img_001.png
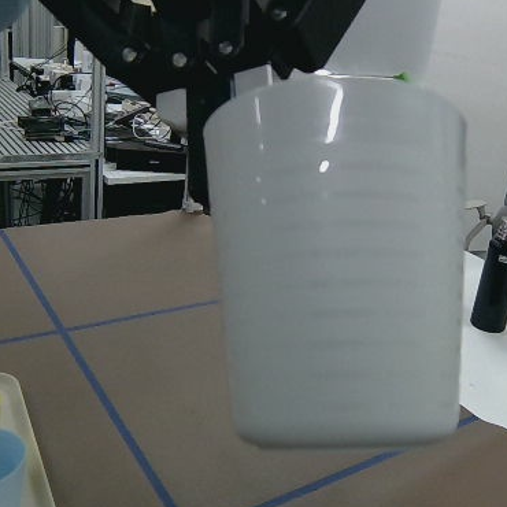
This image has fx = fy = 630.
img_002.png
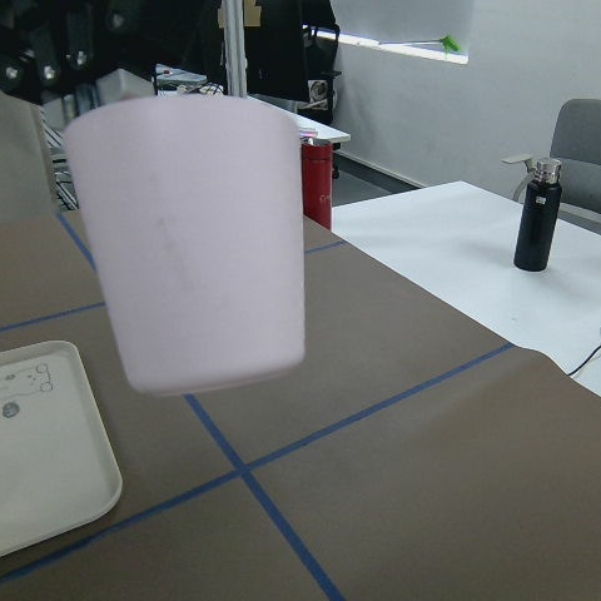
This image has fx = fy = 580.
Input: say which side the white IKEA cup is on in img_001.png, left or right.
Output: Right
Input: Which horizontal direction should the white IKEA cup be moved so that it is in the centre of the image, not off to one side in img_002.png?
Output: Right
